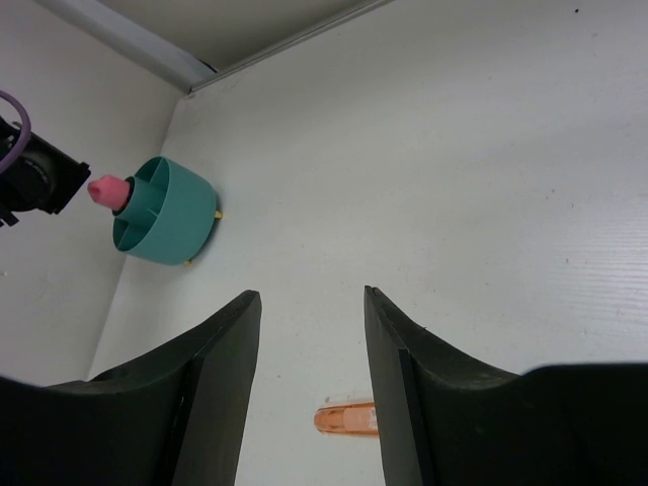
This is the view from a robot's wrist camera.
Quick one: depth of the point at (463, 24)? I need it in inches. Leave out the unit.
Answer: 16.7
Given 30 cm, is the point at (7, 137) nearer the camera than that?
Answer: no
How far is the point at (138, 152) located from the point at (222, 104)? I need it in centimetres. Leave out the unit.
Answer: 22.1
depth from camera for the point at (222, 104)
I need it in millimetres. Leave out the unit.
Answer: 708
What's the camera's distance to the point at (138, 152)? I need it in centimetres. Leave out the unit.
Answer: 79.8
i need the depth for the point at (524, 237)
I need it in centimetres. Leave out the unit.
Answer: 31.5
